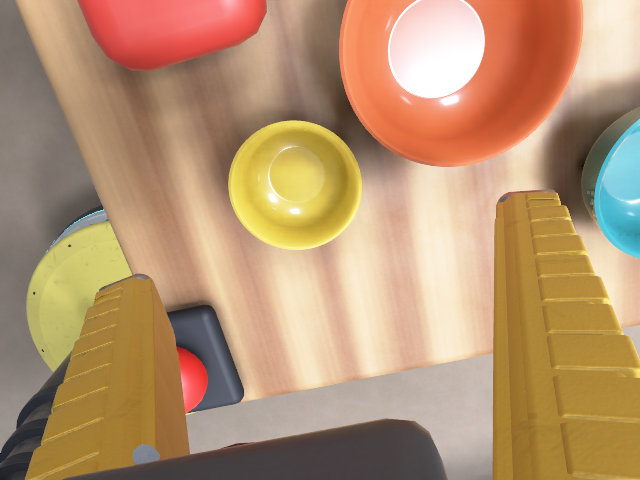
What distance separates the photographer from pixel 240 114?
247 mm

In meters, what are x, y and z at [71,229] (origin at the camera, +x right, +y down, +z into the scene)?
(-0.466, -0.020, 0.871)

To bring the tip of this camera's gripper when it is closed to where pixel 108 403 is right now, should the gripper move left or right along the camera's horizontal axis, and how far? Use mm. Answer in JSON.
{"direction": "left", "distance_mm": 47}

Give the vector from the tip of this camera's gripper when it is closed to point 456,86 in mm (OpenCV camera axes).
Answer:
(67, -89, 68)

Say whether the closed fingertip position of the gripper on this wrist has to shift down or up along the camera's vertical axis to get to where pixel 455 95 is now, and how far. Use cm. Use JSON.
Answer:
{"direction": "up", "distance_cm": 8.4}

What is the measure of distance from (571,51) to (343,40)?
0.10 m

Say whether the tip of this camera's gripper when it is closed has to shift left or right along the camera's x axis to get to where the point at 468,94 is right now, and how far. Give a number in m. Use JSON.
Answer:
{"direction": "right", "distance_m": 0.073}

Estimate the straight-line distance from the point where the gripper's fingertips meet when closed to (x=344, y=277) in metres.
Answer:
0.12

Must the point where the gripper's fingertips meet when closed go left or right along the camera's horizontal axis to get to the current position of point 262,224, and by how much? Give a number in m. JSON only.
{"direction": "left", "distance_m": 0.033}

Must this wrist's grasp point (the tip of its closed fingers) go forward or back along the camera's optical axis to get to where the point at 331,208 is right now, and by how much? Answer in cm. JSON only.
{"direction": "forward", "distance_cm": 8.5}

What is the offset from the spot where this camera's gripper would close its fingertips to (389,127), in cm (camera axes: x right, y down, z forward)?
(3.1, -6.4, 5.2)

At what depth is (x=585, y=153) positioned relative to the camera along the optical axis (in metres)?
0.26

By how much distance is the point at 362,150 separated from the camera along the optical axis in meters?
0.26

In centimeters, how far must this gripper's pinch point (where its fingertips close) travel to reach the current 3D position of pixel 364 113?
7.6

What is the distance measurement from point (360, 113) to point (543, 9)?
0.09 m

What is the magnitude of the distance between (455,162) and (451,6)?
3.08 inches

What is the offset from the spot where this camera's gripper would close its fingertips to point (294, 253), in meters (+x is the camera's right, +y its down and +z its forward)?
(-0.018, -0.002, 0.109)

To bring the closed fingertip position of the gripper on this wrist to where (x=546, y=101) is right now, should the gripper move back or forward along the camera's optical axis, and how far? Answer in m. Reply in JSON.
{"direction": "forward", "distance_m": 0.034}

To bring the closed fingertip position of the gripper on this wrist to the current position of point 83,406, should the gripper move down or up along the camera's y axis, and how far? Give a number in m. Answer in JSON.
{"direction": "down", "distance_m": 0.025}

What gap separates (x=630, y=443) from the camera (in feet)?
0.20
